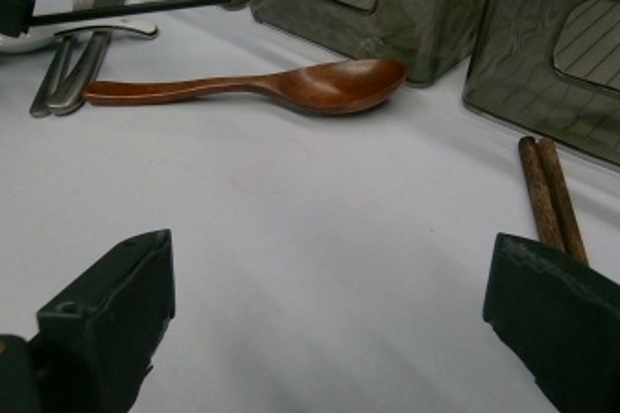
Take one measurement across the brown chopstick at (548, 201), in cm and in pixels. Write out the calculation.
True size: about 1.3 cm
Edge pixels: (532, 206), (568, 196)
Apparent size = sqrt((568 - 532)^2 + (206 - 196)^2) = 37 px
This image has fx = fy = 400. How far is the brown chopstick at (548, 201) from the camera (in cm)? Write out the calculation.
Depth = focal length * true size / apparent size = 400 * 1.3 / 37 = 14.1 cm
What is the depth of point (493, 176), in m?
0.169
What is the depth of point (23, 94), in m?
0.251
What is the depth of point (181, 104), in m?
0.227
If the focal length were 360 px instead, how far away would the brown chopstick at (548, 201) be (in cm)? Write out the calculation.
Depth = focal length * true size / apparent size = 360 * 1.3 / 37 = 12.6 cm
